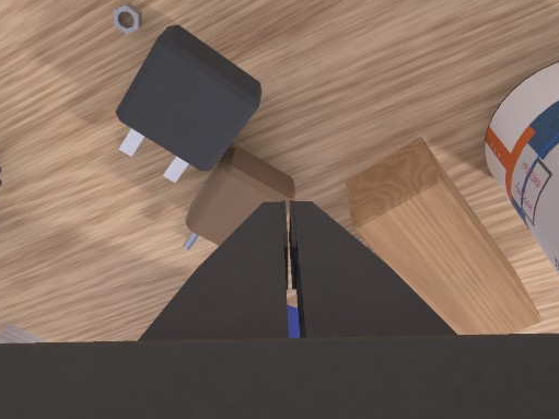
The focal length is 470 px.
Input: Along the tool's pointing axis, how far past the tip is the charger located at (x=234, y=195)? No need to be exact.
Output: roughly 7 centimeters
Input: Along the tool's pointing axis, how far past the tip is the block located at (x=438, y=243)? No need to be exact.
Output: roughly 5 centimeters
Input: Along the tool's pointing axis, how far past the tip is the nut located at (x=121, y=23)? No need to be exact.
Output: roughly 9 centimeters
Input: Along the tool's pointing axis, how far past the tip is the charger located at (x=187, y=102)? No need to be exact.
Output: roughly 7 centimeters
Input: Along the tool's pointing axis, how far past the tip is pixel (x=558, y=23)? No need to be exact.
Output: roughly 8 centimeters
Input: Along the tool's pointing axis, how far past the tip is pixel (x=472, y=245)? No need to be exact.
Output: roughly 5 centimeters
